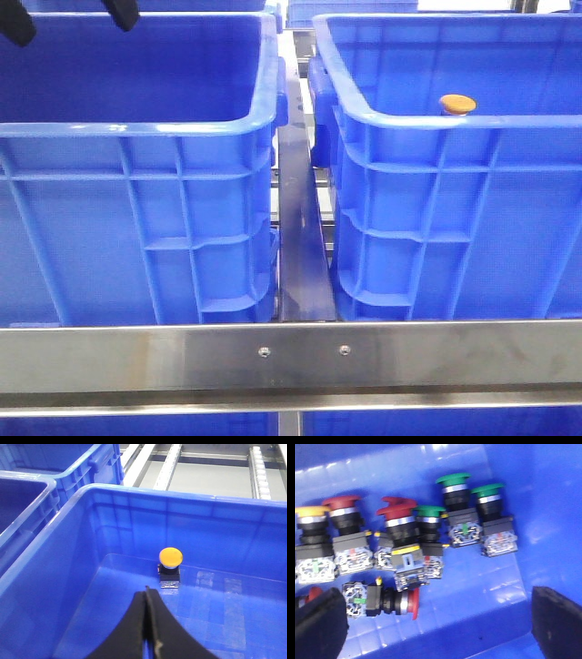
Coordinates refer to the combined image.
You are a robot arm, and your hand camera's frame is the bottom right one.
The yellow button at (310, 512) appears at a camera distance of 24 cm.
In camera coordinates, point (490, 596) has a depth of 33 cm.
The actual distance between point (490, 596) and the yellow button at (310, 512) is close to 22 cm.
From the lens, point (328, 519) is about 27 cm away.
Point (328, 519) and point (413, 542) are 9 cm apart.
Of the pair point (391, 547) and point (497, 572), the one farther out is point (497, 572).
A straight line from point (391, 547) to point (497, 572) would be 14 cm long.
